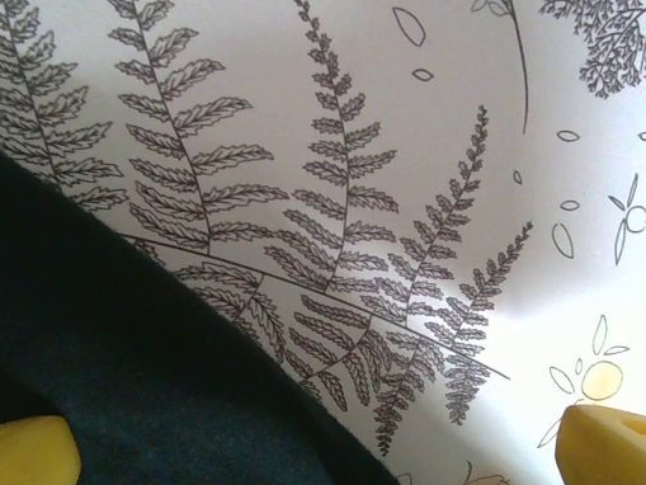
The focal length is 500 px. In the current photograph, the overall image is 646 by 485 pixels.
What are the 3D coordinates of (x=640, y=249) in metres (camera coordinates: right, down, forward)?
(0.077, 0.002, 0.122)

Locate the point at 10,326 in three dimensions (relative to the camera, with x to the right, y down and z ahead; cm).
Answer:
(-5.3, 1.4, 8.1)

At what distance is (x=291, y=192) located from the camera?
94mm

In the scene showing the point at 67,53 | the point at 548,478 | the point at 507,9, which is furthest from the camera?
the point at 548,478

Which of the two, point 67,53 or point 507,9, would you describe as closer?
point 67,53

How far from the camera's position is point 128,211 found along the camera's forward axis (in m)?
0.09

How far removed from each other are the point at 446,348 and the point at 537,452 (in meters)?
0.04

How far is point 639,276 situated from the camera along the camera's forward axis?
4.87 inches

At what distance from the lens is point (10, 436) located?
0.252ft

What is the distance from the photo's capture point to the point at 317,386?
10.4 cm

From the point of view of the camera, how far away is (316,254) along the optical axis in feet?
0.32

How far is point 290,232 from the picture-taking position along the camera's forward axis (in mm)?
96

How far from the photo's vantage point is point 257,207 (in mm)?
93

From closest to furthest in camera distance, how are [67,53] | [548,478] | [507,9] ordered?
[67,53]
[507,9]
[548,478]

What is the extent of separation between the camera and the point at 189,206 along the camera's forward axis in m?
0.09

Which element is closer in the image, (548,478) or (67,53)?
(67,53)

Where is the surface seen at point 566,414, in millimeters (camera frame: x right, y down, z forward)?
(45, 32, 93)

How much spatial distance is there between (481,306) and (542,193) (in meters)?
0.03

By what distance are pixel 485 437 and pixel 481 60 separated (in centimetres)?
8.6

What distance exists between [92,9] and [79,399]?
0.220ft

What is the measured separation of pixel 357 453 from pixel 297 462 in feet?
0.05

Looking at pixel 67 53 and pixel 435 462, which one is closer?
pixel 67 53
